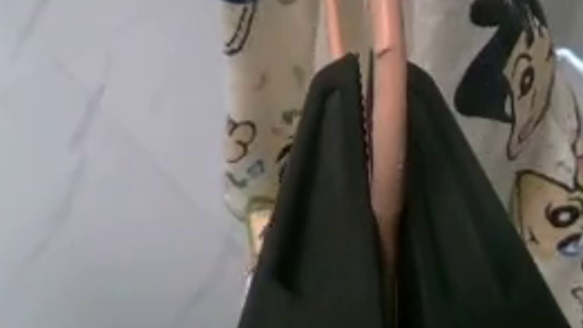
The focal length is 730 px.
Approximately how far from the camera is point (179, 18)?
69.95 inches

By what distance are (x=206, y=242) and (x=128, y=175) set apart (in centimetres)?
24.7

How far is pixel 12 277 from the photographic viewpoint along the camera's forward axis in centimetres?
139.3

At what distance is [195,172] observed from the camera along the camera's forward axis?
59.46 inches

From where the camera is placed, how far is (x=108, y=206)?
1473 millimetres

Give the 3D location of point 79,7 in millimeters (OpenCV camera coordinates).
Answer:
(-544, -401, 1842)

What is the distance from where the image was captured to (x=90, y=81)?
169.6 centimetres

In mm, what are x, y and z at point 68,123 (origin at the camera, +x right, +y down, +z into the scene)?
(-496, -91, 1622)

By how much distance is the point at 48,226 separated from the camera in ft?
4.785

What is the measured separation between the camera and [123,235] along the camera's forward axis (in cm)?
142.4

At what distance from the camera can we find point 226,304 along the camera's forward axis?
1310 millimetres

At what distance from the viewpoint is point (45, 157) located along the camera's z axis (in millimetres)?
1564

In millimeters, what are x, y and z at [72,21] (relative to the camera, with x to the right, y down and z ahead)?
(-552, -362, 1819)
